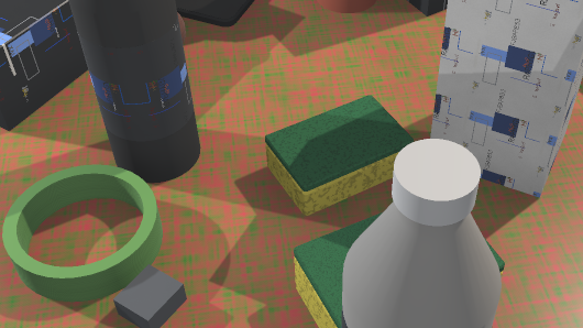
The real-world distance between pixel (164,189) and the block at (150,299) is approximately 103 millimetres.
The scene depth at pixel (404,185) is 258 millimetres.
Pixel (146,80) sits 482 millimetres from the camera.
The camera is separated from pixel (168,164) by 535 millimetres.
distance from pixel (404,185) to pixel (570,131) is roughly 353 millimetres
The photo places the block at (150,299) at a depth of 457 millimetres.
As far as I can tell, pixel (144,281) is 466 millimetres from the camera.
